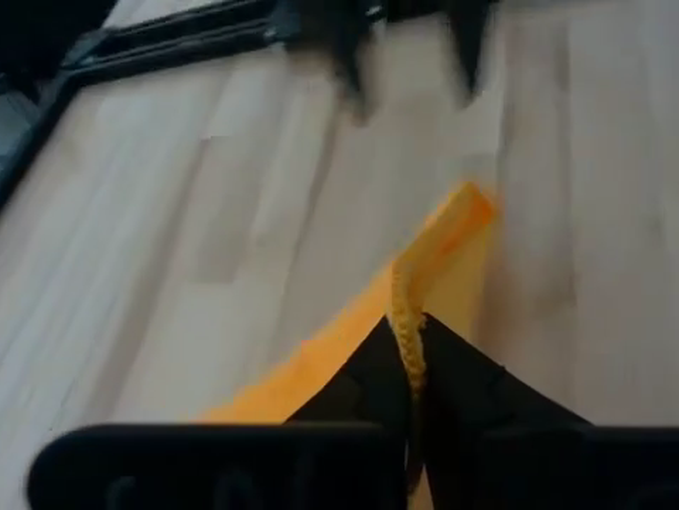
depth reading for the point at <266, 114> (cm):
43.3
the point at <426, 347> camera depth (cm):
8.6
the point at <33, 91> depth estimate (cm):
222.4
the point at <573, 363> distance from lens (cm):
22.8
